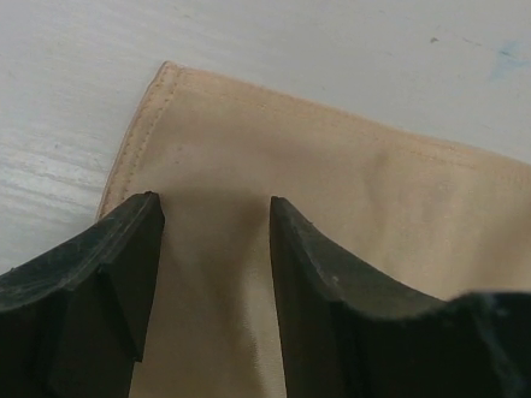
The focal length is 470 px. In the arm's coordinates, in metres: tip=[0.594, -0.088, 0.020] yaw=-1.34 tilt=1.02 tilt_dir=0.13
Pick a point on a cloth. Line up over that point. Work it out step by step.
Cloth: pixel (454, 219)
Where the gripper would land: (212, 202)
Error right in the image ≈ 0.084 m
Error up in the image ≈ -0.005 m
Image right, in the arm's axes = (cos(yaw), sin(yaw)) = (cos(-1.34), sin(-1.34)) = (0.229, -0.973)
Image up, in the arm's axes = (-sin(yaw), cos(yaw)) = (0.973, 0.229)
Move = error right · image right + error up · image up = 0.084 · (0.229, -0.973) + (-0.005) · (0.973, 0.229) = (0.014, -0.083) m
Target = tip + move = (0.594, -0.088) + (0.014, -0.083) = (0.608, -0.171) m
Length of the move = √(0.014² + (-0.083)²) = 0.084 m
Lined up to begin with (within 0.02 m)? 0.084 ≥ 0.02, so no
